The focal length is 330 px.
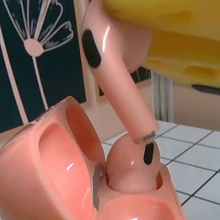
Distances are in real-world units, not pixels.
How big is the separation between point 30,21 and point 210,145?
45.0 centimetres

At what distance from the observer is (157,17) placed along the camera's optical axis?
62mm

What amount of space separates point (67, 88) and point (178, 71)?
63.3 cm

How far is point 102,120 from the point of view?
0.80m

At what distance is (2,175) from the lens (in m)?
0.06

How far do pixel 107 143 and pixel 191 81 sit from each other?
0.71 metres

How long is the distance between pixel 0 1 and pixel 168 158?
427mm

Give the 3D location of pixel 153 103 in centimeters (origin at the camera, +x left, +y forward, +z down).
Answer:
(-12.6, 95.6, -1.8)

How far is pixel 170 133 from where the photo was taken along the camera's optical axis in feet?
2.71

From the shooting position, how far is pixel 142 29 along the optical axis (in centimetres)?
6.8

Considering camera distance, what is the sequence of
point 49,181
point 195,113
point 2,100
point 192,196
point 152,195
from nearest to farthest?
point 49,181, point 152,195, point 192,196, point 2,100, point 195,113

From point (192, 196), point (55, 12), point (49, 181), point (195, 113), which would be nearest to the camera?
point (49, 181)

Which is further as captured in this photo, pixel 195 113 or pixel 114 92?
pixel 195 113

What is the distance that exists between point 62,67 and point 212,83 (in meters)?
0.62

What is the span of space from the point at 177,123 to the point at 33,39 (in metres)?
0.49

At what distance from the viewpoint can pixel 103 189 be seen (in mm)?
77

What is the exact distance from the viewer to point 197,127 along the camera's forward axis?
91.5 centimetres

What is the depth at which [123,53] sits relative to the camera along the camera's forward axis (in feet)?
0.22

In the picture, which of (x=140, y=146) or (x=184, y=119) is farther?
(x=184, y=119)

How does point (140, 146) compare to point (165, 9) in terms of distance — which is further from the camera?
point (140, 146)

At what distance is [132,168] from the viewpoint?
8.0 cm

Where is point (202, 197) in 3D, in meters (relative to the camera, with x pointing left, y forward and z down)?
(-0.154, 0.535, 0.145)

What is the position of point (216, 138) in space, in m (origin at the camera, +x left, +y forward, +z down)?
(-0.250, 0.769, 0.067)
